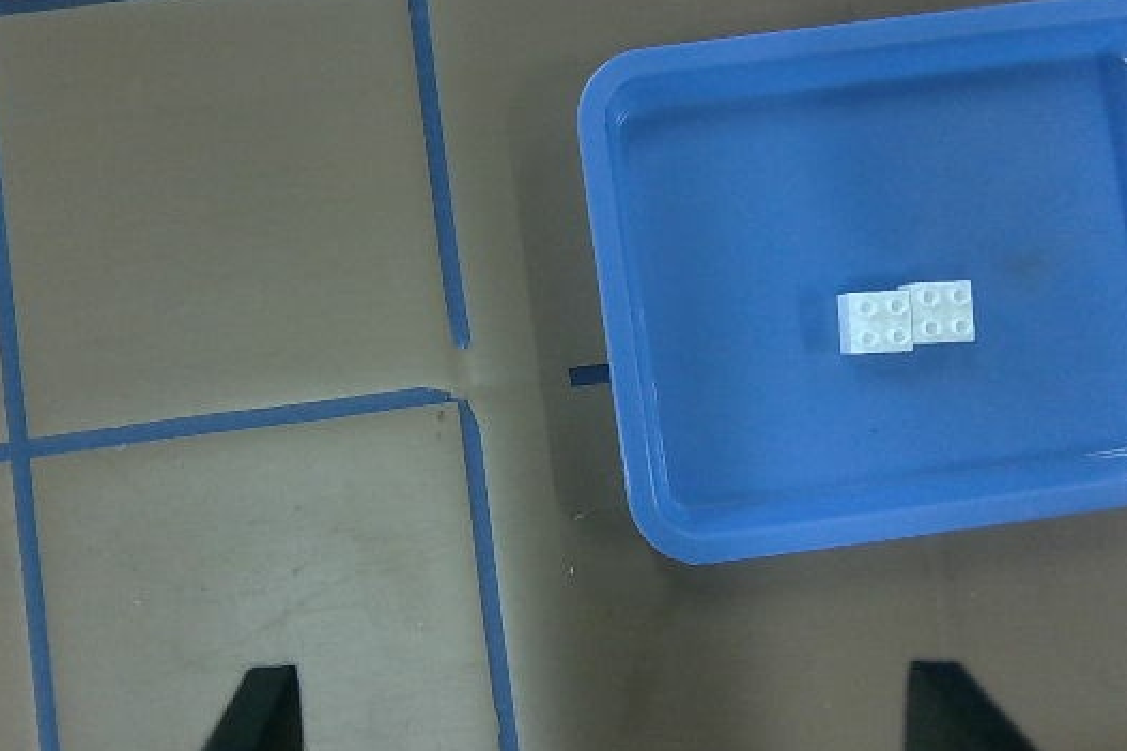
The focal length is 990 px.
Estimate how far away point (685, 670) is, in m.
0.526
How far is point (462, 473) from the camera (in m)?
0.530
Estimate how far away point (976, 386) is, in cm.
53.5
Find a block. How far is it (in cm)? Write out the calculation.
Position in the image: (875, 319)
Edge pixels: (841, 325), (911, 320)
Apparent size = √((911 - 841)² + (325 - 320)²) = 70 px
Physical size ≈ 3.7 cm
Distance = focal length × physical size / apparent size = 990 × 3.7 / 70 = 52.3 cm
